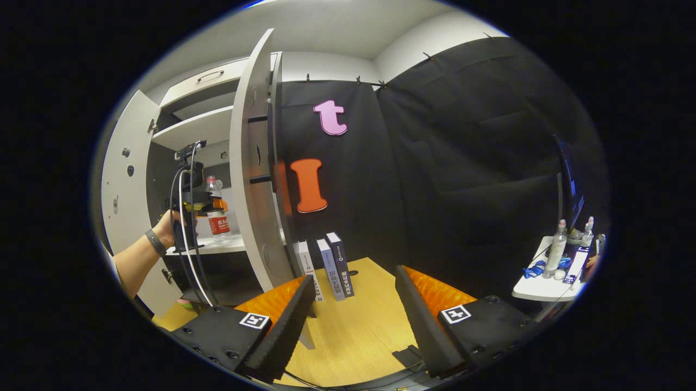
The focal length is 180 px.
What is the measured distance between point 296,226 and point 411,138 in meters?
0.847

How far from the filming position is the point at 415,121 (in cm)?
85.7

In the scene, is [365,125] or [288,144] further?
[365,125]

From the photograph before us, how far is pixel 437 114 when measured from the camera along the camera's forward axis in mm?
710

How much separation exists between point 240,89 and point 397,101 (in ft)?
3.461

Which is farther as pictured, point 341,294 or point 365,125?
point 365,125

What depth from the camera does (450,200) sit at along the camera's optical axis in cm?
75.4

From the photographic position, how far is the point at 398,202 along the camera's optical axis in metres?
1.010

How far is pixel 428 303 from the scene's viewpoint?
8.1cm

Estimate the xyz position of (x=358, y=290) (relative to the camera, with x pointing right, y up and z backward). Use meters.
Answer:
(0.041, -0.437, -0.646)

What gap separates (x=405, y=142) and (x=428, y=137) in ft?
0.531

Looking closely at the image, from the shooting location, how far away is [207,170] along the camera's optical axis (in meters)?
0.578

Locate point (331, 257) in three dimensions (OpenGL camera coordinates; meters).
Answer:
(-0.058, -0.229, -0.577)

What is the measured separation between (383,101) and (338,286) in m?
1.244

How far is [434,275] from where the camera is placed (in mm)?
862

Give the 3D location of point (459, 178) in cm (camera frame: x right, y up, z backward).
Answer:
(52.8, 11.3, -69.7)

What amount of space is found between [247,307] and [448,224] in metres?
0.910

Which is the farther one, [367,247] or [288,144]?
[367,247]

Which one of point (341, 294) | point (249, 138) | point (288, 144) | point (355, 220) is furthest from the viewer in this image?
point (355, 220)

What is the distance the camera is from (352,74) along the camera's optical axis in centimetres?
125.6

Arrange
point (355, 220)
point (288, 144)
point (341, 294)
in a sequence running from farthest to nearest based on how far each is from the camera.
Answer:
point (355, 220), point (288, 144), point (341, 294)

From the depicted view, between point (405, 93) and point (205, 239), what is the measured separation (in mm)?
1370

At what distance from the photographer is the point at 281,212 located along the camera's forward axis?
381mm
